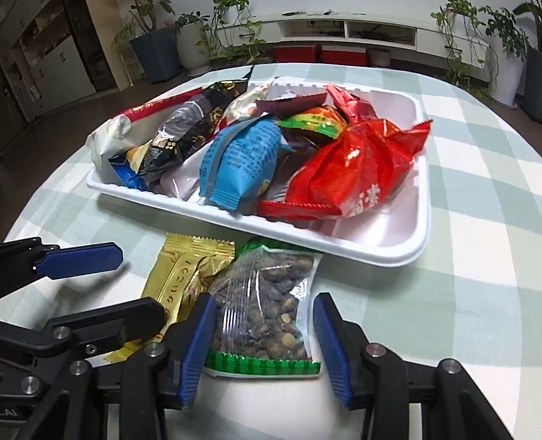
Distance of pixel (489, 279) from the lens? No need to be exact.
123 mm
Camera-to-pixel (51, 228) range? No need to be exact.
224 mm
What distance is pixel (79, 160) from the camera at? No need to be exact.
318 mm
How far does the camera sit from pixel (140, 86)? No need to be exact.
2191 mm
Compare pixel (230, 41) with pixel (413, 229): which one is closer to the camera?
pixel (413, 229)
